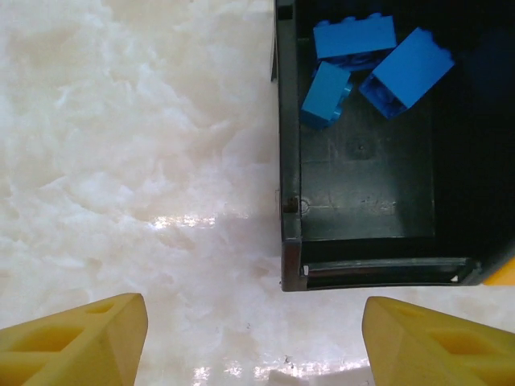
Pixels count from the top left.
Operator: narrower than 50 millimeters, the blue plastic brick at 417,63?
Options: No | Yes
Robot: Yes
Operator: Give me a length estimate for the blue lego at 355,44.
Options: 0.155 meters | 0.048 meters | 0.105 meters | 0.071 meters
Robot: 0.048 meters
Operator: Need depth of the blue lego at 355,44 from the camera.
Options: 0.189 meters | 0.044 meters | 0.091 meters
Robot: 0.189 meters
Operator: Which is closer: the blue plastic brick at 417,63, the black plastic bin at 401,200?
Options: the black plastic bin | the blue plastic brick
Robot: the blue plastic brick
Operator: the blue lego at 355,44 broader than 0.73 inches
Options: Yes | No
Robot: Yes
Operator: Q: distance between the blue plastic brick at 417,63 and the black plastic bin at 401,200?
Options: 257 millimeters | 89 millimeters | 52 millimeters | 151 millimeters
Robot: 89 millimeters
